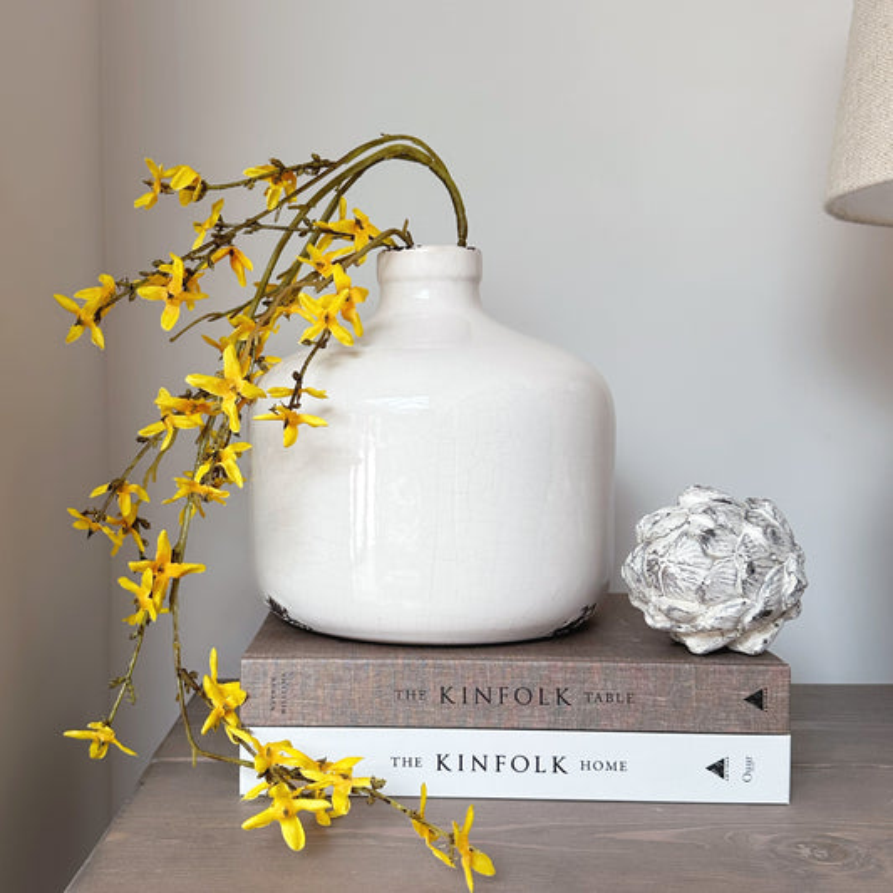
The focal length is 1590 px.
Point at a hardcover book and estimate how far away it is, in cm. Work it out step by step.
Pixel: (513, 681)
Opposite edges: (242, 681), (784, 686)
Apparent span = √((784 − 242)² + (686 − 681)²) = 542 px
Physical span ≈ 28.4 cm
Depth = focal length × physical span ÷ apparent span = 1590 × 28.4 ÷ 542 = 83.3 cm
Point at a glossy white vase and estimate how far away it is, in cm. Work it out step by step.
Pixel: (439, 474)
Opposite edges: (389, 639), (480, 253)
Apparent span = √((480 − 389)² + (639 − 253)²) = 397 px
Physical span ≈ 21.0 cm
Depth = focal length × physical span ÷ apparent span = 1590 × 21.0 ÷ 397 = 84.1 cm
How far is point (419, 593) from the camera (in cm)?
84.0
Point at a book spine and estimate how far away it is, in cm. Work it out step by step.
Pixel: (557, 763)
Opposite edges: (245, 773), (788, 773)
Apparent span = 788 − 245 = 543 px
Physical span ≈ 28.5 cm
Depth = focal length × physical span ÷ apparent span = 1590 × 28.5 ÷ 543 = 83.5 cm
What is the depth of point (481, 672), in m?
0.832
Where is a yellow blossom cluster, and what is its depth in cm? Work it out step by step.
Pixel: (223, 431)
Opposite edges: (243, 826), (250, 170)
Apparent span = √((250 − 243)² + (826 − 170)²) = 656 px
Physical span ≈ 34.1 cm
Depth = focal length × physical span ÷ apparent span = 1590 × 34.1 ÷ 656 = 82.7 cm
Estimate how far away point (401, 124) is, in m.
1.092
